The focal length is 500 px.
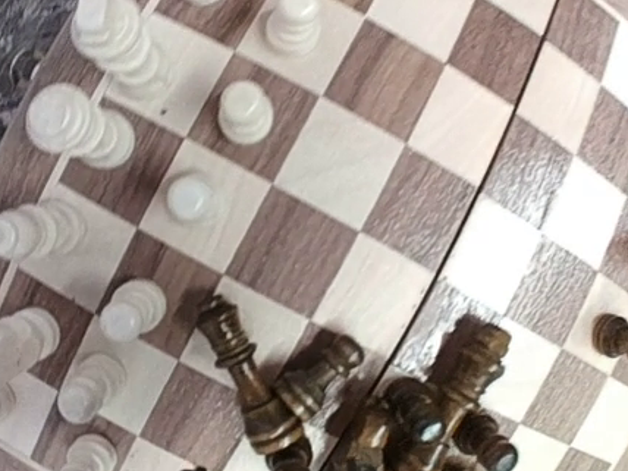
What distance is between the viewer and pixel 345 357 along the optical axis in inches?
5.65

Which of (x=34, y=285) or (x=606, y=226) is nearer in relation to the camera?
(x=34, y=285)

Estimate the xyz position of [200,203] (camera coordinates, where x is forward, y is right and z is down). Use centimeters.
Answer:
(12.1, -2.8, -0.8)

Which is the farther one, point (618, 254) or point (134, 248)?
point (618, 254)

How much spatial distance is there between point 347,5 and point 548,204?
9.4cm

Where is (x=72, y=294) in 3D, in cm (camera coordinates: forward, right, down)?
(14.3, -7.4, 1.9)

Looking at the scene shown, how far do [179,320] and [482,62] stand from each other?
127 mm

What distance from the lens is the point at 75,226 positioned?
136 mm

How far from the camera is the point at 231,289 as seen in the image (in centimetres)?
14.9

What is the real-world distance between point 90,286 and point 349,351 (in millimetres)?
81

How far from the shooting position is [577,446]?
6.65 inches

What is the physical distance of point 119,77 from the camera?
0.126 m

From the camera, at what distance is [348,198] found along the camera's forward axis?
151mm

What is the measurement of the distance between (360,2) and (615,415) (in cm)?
18.3

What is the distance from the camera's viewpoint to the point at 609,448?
17.2cm

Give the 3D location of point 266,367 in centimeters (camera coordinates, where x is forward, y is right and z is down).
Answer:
(15.1, -1.4, 4.1)

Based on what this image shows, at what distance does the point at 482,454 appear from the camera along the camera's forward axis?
0.141 m

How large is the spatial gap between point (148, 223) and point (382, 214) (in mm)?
70

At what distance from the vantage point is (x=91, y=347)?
145 millimetres

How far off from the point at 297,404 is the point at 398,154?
0.262ft
